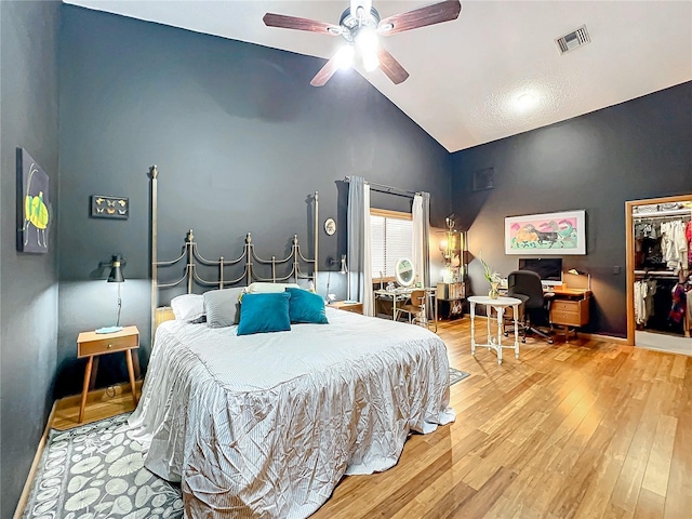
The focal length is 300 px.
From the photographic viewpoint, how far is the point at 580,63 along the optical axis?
3859mm

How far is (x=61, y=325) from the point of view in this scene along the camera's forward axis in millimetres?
2645

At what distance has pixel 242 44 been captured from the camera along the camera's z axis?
3.62 m

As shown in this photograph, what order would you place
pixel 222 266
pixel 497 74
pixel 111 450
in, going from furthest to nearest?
pixel 497 74 → pixel 222 266 → pixel 111 450

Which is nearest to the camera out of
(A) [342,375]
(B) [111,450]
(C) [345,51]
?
(A) [342,375]

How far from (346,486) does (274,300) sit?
1.39 meters

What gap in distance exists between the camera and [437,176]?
20.7 feet

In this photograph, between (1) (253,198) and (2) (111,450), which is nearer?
(2) (111,450)

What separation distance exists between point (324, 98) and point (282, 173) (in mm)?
1406

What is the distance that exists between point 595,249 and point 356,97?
4510mm

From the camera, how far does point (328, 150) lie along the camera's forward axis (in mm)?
4441

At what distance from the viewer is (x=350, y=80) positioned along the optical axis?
468 centimetres

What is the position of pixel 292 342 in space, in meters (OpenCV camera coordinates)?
(-0.37, 0.58, 2.08)

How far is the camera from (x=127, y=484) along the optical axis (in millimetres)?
1751

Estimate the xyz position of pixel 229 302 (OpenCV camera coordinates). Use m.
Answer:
(-1.03, 0.38, 2.65)

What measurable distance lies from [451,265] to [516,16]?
13.3 feet

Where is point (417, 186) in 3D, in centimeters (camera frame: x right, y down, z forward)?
(143, -145, 590)

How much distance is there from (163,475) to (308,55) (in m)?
4.84

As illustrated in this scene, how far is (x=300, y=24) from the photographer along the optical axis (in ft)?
7.86

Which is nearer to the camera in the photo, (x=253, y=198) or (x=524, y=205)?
(x=253, y=198)

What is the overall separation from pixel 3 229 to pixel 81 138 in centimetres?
186

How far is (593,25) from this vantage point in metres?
3.31
